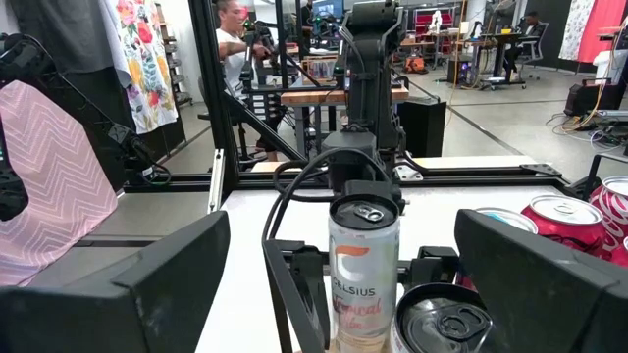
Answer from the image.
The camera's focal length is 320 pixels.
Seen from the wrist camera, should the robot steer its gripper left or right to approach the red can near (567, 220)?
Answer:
right
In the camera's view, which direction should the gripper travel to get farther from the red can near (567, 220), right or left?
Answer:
left
